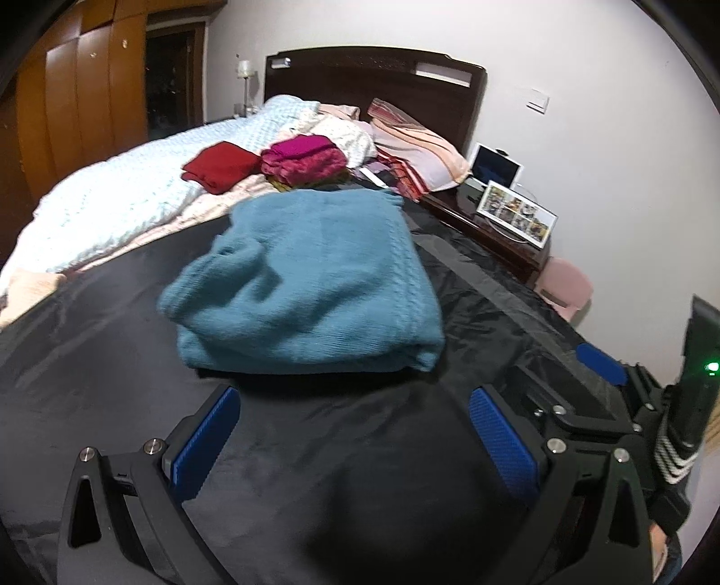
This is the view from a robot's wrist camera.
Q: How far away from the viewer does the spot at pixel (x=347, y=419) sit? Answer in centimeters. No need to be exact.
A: 21 cm
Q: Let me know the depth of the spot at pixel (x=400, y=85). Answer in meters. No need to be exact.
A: 1.06 m
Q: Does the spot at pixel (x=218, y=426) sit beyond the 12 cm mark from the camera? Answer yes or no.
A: no
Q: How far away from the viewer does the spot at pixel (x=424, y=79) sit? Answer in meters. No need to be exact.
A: 0.97 m
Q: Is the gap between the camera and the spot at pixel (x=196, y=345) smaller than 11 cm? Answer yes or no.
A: no
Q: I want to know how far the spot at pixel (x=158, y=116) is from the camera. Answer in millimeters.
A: 2448 mm
